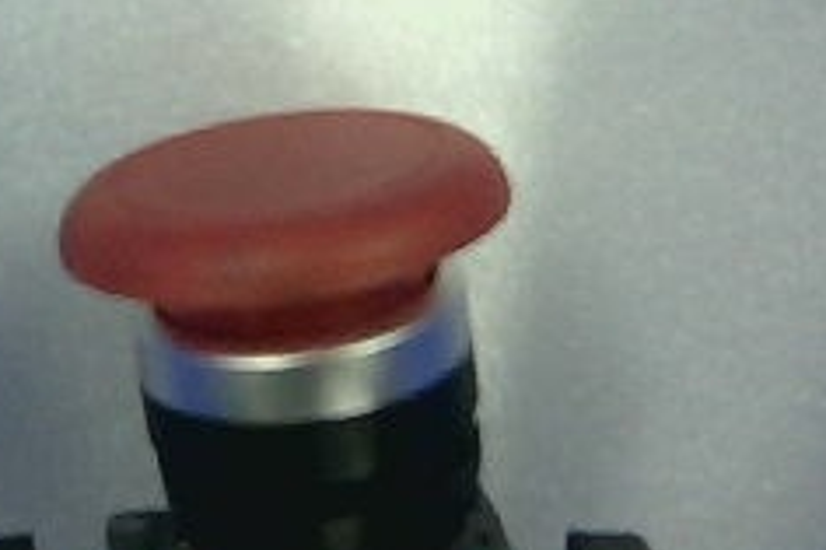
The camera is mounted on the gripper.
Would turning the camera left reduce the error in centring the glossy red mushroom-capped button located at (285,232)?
yes
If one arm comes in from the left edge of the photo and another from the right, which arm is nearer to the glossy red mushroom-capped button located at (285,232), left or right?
left
